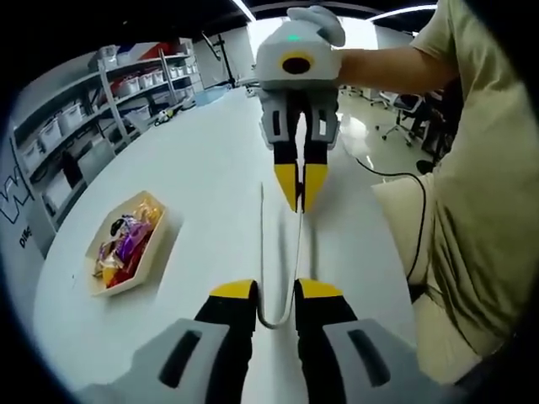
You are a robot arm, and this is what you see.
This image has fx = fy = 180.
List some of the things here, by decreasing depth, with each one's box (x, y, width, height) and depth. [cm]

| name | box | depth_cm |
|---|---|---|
| white plastic bin | [152, 70, 12, 15] | 200.8 |
| white plastic bin | [135, 105, 16, 15] | 198.0 |
| white plastic bin | [138, 73, 15, 16] | 175.4 |
| office chair | [379, 92, 45, 54] | 135.1 |

